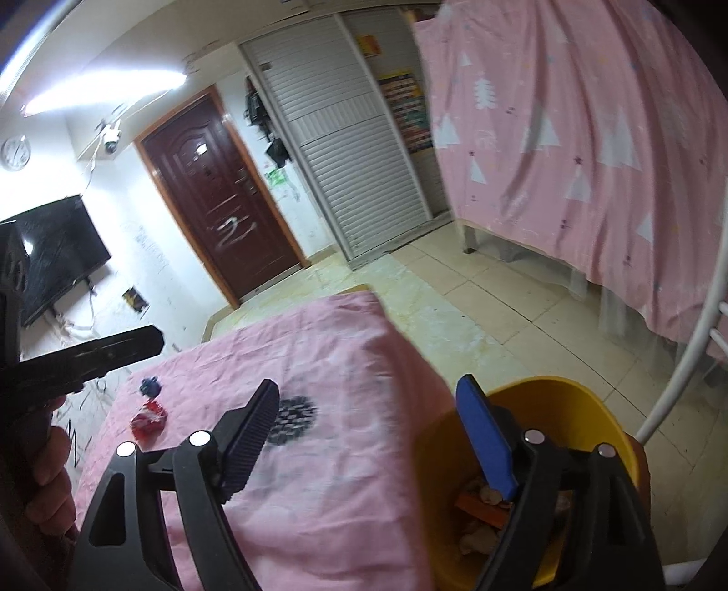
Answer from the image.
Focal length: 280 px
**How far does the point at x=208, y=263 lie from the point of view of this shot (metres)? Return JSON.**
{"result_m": 2.309}

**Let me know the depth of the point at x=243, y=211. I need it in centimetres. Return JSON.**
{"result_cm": 225.8}

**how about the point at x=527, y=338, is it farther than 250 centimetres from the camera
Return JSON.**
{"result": false}

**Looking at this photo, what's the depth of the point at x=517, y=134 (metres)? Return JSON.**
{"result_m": 0.865}

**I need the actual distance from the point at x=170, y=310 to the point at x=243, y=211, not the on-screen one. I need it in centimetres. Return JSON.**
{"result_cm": 109.3}

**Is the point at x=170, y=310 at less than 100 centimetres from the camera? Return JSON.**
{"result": false}

